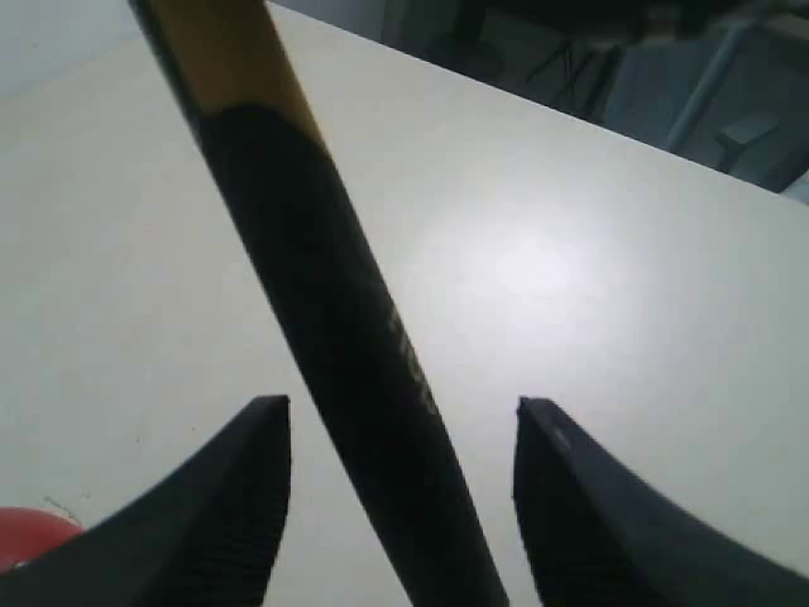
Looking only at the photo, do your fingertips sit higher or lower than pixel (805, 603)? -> Higher
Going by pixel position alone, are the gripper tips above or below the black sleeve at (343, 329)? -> Below
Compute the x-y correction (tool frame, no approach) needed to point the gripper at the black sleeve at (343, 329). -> Left by 0.4 in, up by 1.4 in
